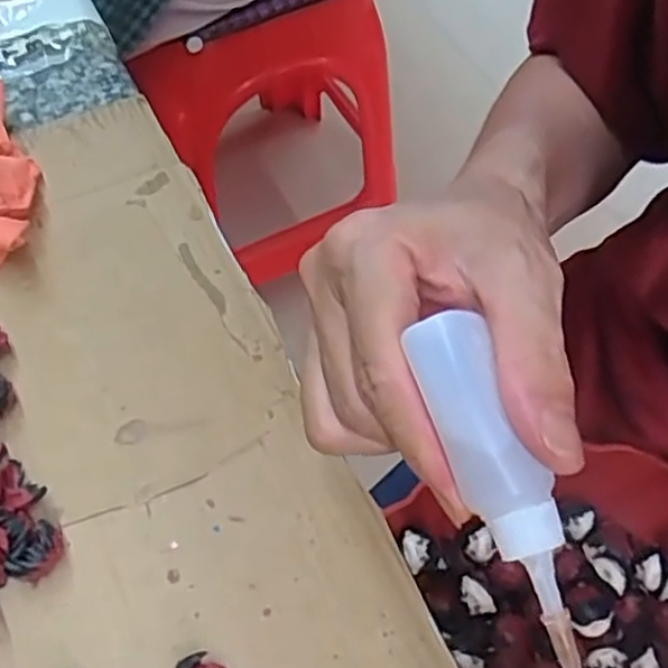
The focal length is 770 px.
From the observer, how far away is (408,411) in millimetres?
200

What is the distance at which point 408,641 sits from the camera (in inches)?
9.67

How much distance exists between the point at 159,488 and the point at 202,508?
0.056ft

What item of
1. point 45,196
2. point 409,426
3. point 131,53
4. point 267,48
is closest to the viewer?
point 409,426

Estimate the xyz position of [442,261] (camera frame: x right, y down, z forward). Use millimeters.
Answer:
(30, -21, 218)

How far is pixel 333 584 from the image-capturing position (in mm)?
254

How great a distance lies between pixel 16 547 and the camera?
246 millimetres

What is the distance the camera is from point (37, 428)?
0.278 metres

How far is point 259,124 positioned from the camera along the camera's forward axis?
4.355 ft

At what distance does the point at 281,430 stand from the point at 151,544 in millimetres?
59

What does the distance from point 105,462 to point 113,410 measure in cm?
2.0

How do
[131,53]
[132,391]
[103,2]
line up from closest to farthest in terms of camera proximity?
[132,391] → [103,2] → [131,53]

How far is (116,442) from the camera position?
0.911 feet

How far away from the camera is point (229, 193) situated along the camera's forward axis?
50.07 inches

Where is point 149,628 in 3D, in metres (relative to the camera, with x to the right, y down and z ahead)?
(-0.059, 0.093, 0.246)

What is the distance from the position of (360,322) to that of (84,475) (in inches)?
4.97

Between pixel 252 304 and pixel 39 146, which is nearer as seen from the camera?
pixel 252 304

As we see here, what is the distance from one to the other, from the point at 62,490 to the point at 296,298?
82.9cm

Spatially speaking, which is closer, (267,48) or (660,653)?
(660,653)

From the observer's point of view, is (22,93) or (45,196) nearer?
(45,196)

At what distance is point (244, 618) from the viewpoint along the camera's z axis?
0.248m

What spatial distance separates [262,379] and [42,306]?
0.311 feet

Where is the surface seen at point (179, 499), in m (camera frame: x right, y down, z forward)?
(-0.053, 0.057, 0.267)
